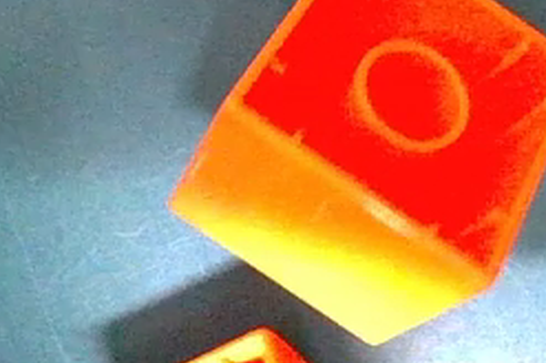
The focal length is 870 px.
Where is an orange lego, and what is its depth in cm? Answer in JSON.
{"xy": [368, 167], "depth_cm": 9.2}
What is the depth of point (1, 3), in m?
0.115
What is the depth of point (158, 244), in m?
0.121
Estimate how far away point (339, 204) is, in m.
0.089
